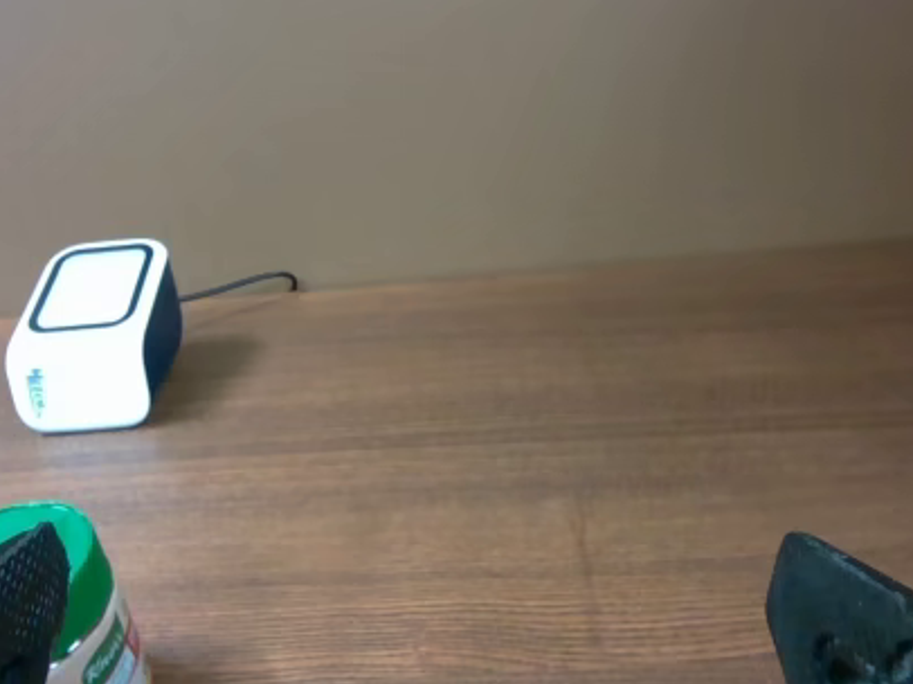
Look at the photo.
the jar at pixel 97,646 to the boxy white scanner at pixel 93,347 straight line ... 24.4 centimetres.
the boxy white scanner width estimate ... 10.7 centimetres.
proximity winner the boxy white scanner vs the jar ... The jar.
